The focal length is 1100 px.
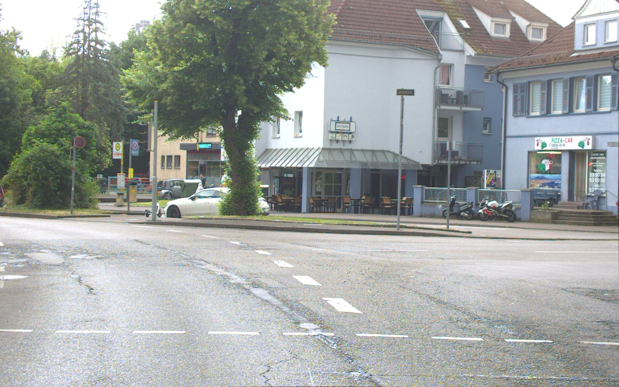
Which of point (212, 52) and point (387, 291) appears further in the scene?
point (212, 52)

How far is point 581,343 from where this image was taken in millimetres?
10720

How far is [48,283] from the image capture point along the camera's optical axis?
49.7ft

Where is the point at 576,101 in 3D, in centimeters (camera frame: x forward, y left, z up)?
(5058, -1232, 400)

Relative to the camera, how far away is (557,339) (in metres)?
10.9

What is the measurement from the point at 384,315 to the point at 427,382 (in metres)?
4.00

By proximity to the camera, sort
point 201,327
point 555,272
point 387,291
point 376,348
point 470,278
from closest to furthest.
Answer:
point 376,348 < point 201,327 < point 387,291 < point 470,278 < point 555,272

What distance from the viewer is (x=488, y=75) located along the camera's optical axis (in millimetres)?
60797

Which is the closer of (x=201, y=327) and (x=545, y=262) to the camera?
(x=201, y=327)

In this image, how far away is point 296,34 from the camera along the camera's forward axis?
34.1m

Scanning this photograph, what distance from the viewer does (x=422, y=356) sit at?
945cm

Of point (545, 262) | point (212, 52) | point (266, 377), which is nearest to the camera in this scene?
point (266, 377)

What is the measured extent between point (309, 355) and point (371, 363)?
1.90ft

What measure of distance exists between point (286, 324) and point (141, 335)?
5.56 feet

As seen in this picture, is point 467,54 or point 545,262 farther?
point 467,54

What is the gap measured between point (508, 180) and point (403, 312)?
1648 inches

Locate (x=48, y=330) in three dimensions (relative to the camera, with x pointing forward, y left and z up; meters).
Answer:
(10.49, 2.46, -1.33)

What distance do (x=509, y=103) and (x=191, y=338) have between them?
2092 inches

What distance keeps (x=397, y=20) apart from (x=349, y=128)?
7.08 m

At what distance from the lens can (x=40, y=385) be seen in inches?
312

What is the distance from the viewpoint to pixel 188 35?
34827mm

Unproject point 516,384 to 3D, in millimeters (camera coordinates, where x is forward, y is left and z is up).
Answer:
(8366, -1586, -1465)

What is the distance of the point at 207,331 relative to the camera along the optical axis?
1059 centimetres
